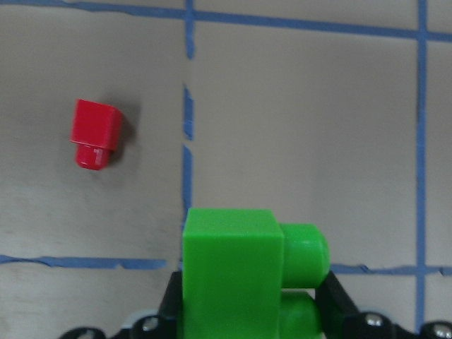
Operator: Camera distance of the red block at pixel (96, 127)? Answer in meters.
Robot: Approximately 0.276 m
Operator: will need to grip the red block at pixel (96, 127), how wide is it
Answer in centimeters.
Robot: Approximately 3.8 cm
